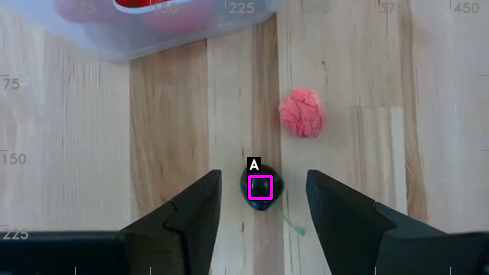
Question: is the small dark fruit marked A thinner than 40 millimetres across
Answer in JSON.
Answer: {"estimate": true}

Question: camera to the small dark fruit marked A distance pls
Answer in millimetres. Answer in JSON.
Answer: {"estimate_mm": 132}

